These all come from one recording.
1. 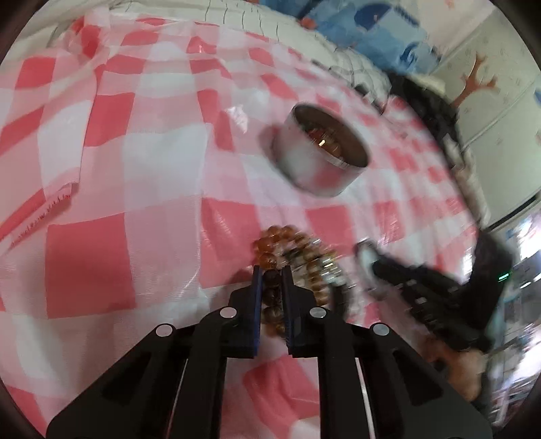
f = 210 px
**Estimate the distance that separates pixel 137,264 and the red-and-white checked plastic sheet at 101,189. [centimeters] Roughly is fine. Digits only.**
5

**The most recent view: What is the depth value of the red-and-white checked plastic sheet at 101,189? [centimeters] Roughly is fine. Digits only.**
9

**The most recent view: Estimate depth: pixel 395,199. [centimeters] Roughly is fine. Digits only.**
26

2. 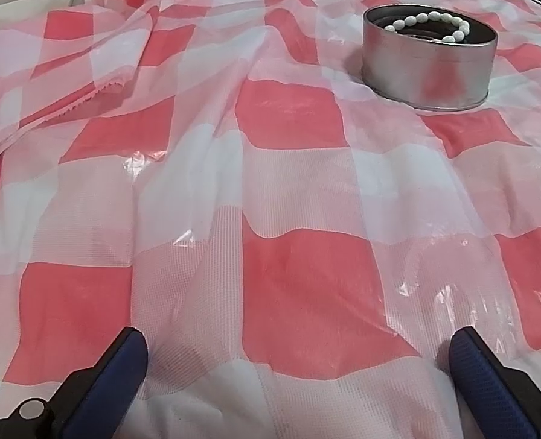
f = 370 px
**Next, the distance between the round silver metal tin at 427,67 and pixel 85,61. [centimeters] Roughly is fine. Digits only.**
23

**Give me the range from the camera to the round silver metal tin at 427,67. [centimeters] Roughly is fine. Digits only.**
21

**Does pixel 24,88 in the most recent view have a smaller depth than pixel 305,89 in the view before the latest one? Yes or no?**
Yes.

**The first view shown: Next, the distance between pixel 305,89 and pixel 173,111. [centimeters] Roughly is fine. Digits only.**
25

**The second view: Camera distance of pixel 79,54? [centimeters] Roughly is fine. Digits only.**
24

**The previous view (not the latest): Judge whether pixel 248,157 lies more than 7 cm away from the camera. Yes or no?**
Yes.

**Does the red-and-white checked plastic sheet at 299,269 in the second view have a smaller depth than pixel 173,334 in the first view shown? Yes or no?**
No.

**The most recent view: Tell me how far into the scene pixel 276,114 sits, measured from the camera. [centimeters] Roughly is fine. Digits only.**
19

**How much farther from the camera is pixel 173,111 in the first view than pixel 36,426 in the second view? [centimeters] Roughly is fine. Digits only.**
7

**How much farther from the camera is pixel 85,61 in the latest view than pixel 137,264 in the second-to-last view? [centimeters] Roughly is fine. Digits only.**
13

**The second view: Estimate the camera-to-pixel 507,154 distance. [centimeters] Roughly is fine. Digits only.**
17

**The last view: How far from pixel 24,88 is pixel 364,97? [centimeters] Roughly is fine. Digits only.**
24

